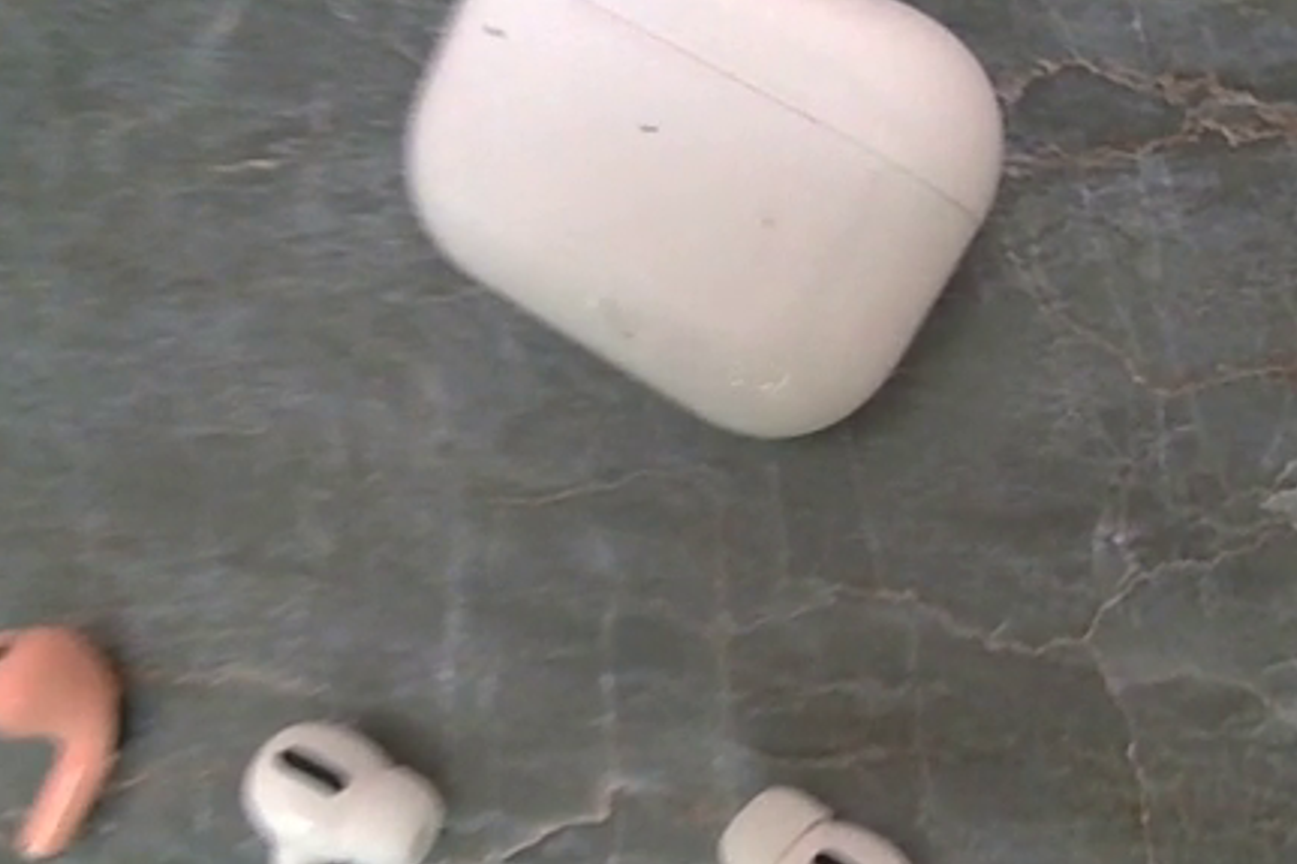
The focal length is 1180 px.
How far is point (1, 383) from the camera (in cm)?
16.4
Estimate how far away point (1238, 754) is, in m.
0.120
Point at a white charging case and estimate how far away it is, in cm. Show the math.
Position in the image: (690, 142)
Endpoints: (455, 6), (940, 291)
Size in the image = sqrt((940 - 455)**2 + (291 - 6)**2) = 563 px
Physical size ~ 5.8 cm
Depth = focal length * physical size / size in the image = 1180 * 5.8 / 563 = 12.2 cm
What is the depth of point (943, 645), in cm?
12.8
